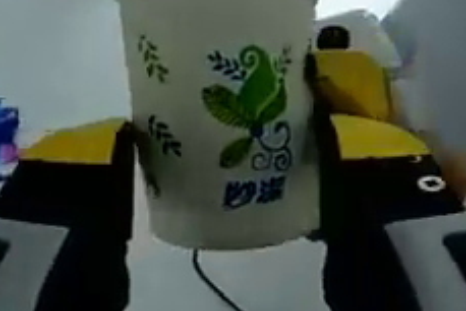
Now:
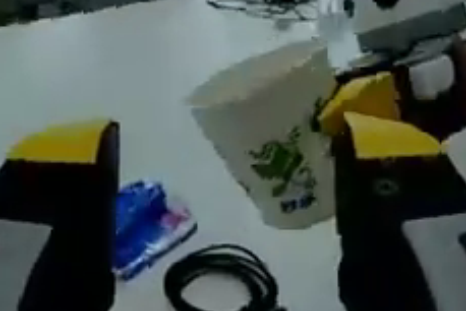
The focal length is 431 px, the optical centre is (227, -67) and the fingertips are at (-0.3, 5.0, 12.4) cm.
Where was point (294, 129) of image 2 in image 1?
[284, 51]
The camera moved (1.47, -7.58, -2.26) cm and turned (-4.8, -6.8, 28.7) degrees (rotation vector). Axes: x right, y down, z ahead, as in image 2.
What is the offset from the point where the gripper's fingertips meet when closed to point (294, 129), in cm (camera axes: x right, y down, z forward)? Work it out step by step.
Match in image 1: (284, 51)
Lens distortion: too large to triangulate
Estimated depth: about 17.4 cm
Right of the camera: about 2.9 cm
Down from the camera: about 8.6 cm
Offset = (right, down, depth) - fingertips = (2.9, 8.6, 17.4) - (-0.3, 5.0, 12.4) = (3.2, 3.6, 5.0) cm
Would closing now pinch that exact spot? no
